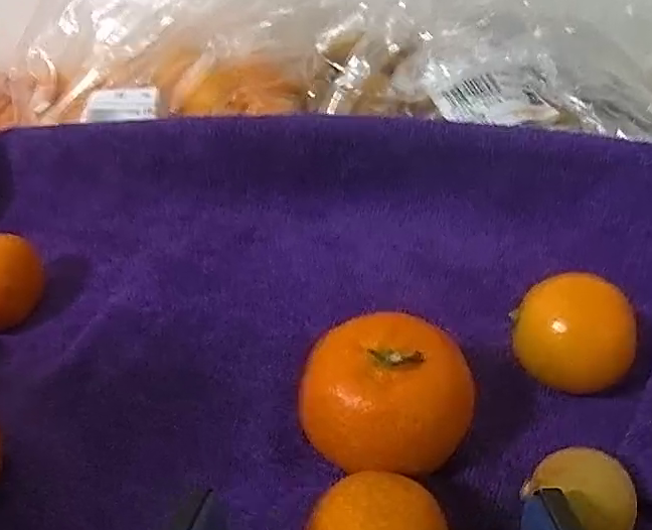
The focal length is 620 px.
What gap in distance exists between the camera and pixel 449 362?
0.455ft

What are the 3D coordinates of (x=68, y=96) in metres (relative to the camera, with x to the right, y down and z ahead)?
(-0.142, -0.096, 0.314)

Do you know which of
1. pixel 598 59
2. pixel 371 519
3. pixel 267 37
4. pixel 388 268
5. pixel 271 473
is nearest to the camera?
pixel 371 519

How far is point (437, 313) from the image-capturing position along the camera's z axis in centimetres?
19.1

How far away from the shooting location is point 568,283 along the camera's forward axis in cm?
15.4

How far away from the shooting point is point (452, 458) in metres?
0.151

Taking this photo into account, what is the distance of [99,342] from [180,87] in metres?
0.137

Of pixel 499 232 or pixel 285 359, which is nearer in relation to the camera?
pixel 285 359

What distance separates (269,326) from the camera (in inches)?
7.81

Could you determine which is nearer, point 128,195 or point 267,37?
point 128,195

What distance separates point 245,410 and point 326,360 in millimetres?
43

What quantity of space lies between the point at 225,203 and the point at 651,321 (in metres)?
0.168

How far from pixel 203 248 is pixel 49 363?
0.073 metres

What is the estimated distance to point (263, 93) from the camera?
0.285 meters

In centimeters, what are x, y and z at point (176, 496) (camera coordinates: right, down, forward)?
(-4.1, 6.1, 15.5)

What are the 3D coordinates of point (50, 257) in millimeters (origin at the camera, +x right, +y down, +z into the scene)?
(-119, -6, 251)

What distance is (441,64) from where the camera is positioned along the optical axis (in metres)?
0.245

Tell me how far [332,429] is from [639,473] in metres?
0.076

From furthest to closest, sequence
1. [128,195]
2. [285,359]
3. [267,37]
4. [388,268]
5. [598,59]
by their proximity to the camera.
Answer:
[267,37] > [128,195] > [598,59] > [388,268] > [285,359]

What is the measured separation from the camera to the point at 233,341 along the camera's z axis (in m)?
0.196

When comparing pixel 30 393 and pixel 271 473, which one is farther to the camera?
pixel 30 393

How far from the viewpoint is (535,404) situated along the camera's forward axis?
15.9 centimetres

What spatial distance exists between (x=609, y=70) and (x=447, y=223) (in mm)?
105
